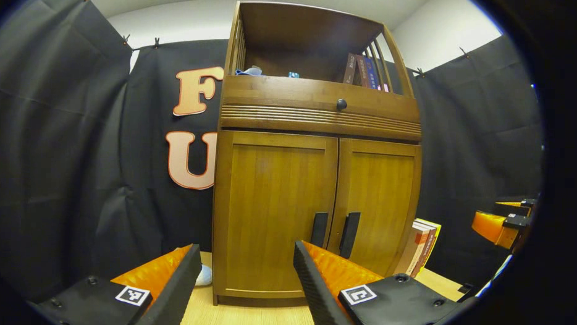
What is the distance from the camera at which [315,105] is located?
45.7 centimetres

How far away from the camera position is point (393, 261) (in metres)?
0.50

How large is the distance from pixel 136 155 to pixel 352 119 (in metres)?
1.03

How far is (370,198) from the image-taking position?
1.570 feet

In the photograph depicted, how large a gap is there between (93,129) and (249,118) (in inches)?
32.26

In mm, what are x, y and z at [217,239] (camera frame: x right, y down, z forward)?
(-163, 214, 420)

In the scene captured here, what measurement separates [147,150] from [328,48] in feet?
3.79

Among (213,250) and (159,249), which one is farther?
(159,249)

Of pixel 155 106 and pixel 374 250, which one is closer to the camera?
pixel 374 250

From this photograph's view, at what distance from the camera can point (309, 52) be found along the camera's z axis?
903 millimetres

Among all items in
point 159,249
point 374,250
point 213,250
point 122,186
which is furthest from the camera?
point 159,249

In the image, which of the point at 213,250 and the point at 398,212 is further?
the point at 398,212

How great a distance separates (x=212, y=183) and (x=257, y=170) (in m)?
0.56

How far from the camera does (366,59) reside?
72.3 cm

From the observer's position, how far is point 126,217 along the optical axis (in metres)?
0.72

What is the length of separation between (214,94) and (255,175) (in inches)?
28.33

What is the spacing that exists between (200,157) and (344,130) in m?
0.71

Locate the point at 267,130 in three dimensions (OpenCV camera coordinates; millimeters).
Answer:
(-47, -84, 442)

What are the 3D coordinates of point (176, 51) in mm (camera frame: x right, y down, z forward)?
(-664, -803, 907)

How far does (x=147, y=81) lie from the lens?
85.0 cm

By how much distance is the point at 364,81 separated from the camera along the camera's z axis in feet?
2.30

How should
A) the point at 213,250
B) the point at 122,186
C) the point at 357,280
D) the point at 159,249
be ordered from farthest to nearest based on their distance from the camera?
1. the point at 159,249
2. the point at 122,186
3. the point at 213,250
4. the point at 357,280

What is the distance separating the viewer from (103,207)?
603mm
